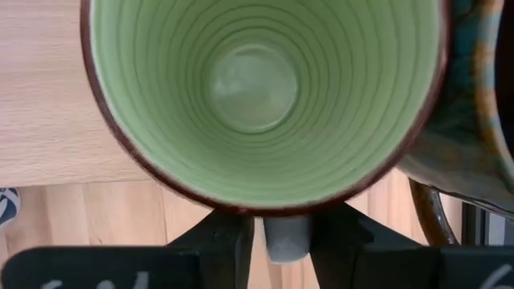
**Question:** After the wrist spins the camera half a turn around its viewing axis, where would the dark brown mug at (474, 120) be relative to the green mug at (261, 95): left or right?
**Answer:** Left

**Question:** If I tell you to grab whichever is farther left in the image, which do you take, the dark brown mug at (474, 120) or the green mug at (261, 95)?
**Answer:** The green mug

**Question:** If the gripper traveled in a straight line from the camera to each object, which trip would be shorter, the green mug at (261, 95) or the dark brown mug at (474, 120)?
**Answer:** The dark brown mug

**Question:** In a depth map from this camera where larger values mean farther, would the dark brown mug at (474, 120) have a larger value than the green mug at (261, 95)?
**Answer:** No

